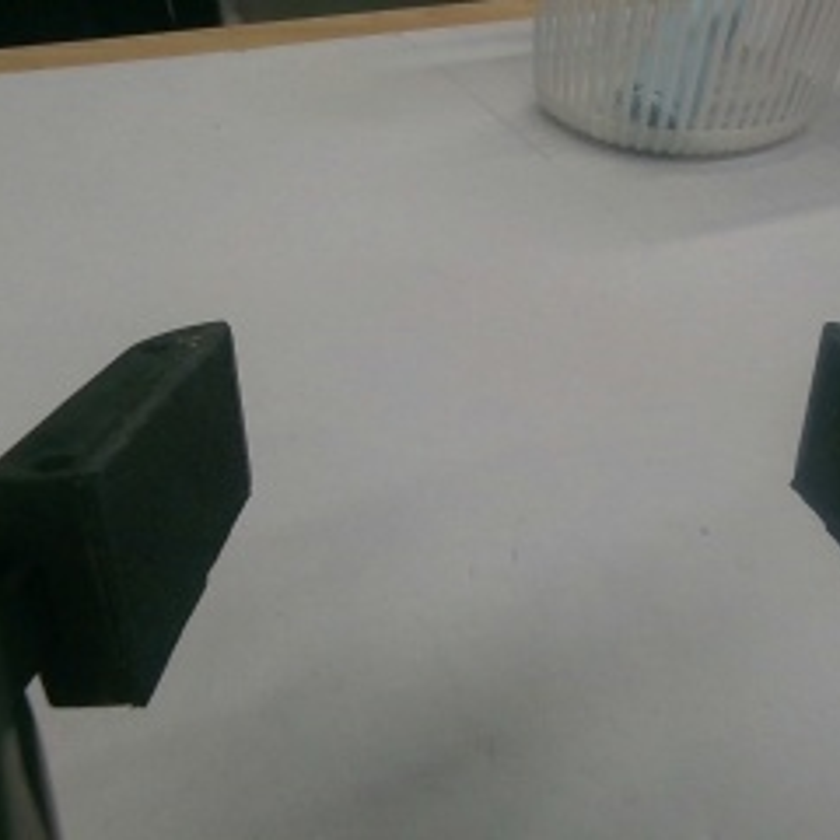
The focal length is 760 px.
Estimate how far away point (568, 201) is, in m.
0.267
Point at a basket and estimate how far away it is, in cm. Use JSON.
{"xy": [691, 78], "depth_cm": 27.1}
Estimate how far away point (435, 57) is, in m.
0.363
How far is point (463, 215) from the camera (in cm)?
25.6
